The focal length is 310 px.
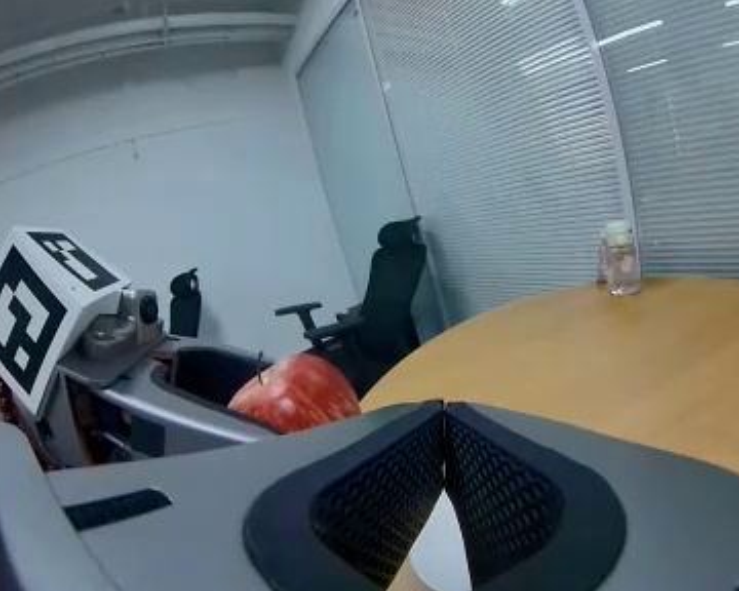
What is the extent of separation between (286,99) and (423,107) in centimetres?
159.1

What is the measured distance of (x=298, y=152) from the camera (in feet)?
7.691

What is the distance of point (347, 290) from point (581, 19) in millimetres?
2291

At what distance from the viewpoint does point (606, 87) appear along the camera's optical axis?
1.898 ft

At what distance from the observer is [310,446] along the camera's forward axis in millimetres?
82

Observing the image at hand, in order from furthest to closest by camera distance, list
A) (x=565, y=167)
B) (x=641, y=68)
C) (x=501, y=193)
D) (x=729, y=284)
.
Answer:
1. (x=501, y=193)
2. (x=565, y=167)
3. (x=641, y=68)
4. (x=729, y=284)

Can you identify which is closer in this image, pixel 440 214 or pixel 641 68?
pixel 641 68

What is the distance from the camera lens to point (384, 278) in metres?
1.556

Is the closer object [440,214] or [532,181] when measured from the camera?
[532,181]

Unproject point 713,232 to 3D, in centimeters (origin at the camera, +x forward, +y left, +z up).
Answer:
(48.9, -88.3, 13.2)

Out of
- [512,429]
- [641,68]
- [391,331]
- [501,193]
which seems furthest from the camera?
[391,331]

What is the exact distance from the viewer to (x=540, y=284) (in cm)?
106.1

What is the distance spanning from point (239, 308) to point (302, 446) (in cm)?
245.4

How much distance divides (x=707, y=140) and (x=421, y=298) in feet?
4.963

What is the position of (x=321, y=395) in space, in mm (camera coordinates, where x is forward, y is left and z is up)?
(177, 28, -56)

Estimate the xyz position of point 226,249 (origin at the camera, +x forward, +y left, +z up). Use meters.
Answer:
(2.275, 1.060, 0.315)

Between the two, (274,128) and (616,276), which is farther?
(274,128)

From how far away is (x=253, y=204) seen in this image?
2.294 m

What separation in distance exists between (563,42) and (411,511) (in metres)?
1.123

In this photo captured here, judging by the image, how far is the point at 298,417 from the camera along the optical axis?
0.161m

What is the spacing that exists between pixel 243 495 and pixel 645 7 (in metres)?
1.102

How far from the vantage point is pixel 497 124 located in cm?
94.7

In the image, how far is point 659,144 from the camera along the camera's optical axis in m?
0.527
